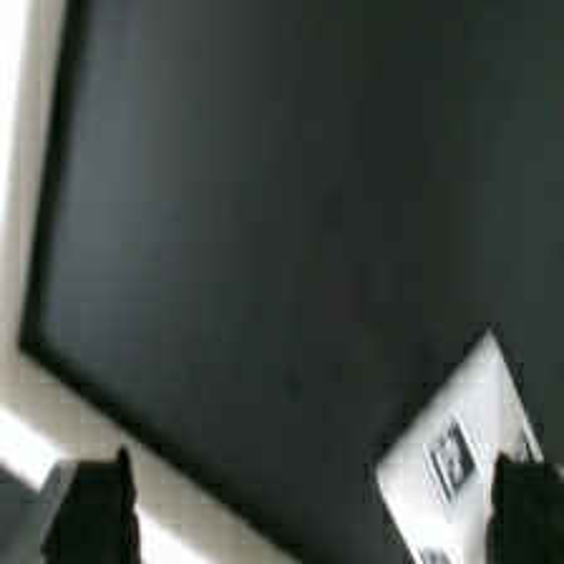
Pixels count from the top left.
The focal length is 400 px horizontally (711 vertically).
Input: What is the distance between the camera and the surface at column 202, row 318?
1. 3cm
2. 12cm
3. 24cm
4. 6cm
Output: 3
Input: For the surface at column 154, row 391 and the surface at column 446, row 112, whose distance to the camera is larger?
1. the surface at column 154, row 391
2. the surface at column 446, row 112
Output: 1
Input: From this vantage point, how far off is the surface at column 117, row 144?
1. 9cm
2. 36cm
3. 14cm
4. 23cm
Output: 4
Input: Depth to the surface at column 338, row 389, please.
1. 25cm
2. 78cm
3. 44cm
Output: 1
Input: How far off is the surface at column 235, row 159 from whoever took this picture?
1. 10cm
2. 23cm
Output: 2
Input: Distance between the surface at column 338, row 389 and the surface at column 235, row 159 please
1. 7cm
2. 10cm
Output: 2
